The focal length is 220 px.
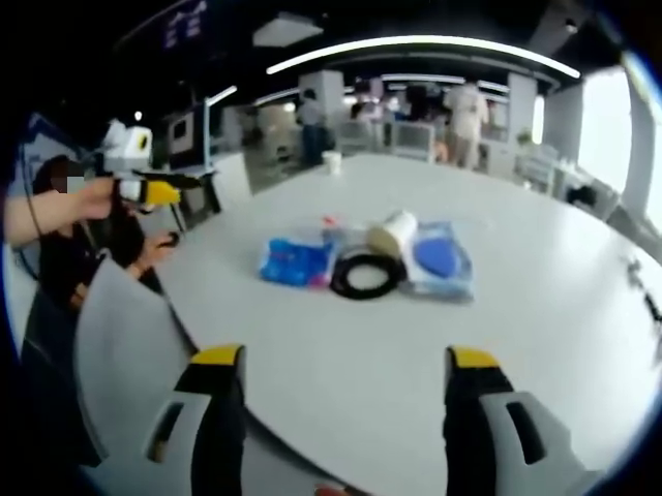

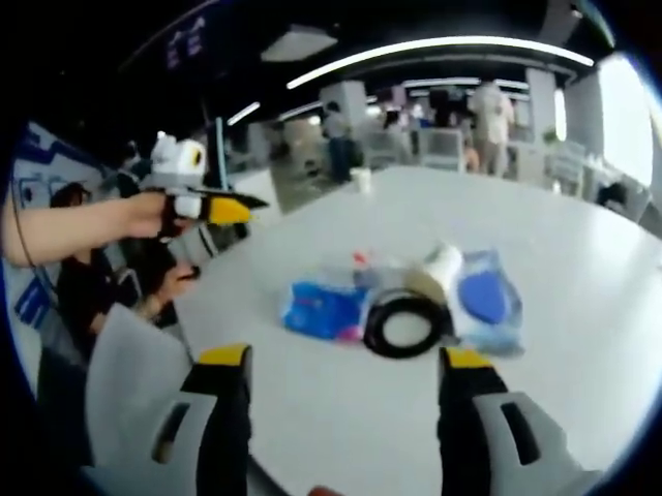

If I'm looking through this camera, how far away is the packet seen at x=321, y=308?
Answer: approximately 31.8 centimeters
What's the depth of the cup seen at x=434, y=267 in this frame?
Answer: approximately 28.0 centimeters
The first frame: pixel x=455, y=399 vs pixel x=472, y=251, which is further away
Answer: pixel x=472, y=251
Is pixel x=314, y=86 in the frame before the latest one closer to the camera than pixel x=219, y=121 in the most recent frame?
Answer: nope
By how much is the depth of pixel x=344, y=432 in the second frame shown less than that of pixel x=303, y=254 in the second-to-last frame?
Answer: 19.3 centimeters
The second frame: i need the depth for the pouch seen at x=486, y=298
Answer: approximately 27.7 centimeters
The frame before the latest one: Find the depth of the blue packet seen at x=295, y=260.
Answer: approximately 36.9 centimeters
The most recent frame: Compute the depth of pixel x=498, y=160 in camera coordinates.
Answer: approximately 187.4 centimeters
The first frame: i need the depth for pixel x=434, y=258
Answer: approximately 36.5 centimeters
